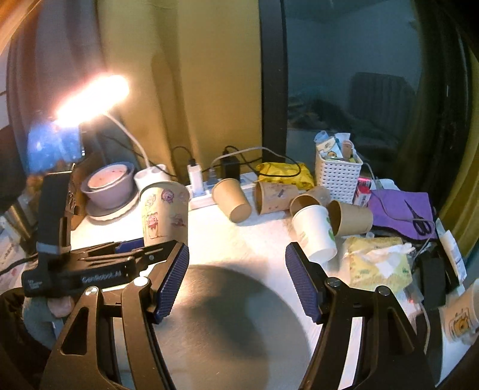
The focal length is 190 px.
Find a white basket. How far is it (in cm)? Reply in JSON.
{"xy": [338, 177], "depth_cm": 36.1}
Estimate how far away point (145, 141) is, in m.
0.406
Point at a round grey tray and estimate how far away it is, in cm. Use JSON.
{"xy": [227, 324], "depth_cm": 21.2}
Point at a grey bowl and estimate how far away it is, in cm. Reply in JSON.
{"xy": [107, 189], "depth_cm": 36.0}
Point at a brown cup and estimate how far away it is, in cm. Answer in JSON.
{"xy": [232, 199], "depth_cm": 37.3}
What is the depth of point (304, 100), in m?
0.443
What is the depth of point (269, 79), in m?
0.376
